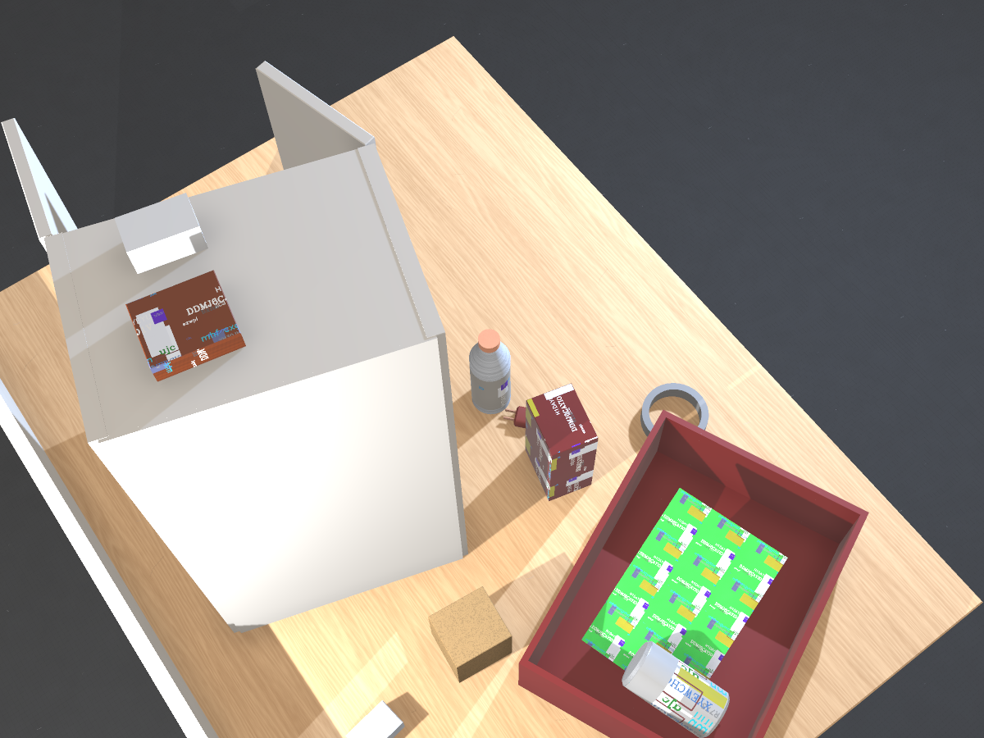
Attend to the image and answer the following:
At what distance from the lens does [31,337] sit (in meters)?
1.889

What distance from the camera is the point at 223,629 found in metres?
1.678

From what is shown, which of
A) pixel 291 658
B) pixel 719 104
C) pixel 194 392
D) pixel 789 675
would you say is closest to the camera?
pixel 194 392

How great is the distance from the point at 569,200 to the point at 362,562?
716mm

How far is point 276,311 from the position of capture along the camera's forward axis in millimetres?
1158

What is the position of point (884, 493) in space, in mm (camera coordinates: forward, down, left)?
(2618, 264, -833)

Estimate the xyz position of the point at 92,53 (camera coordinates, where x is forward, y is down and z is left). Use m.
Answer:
(3.202, -0.819, 1.038)

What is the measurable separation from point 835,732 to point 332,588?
1.231 m

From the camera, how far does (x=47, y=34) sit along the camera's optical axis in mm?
3234

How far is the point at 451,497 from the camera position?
1.502m

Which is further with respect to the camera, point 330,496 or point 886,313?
point 886,313

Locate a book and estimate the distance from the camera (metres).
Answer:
(686, 589), 1.594 metres

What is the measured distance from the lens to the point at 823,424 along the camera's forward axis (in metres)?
2.693

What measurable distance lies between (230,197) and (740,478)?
0.843 meters

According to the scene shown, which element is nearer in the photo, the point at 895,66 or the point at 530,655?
the point at 530,655

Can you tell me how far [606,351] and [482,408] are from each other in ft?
0.696

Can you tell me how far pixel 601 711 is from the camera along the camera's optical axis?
4.942ft

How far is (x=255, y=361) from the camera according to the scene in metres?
1.135
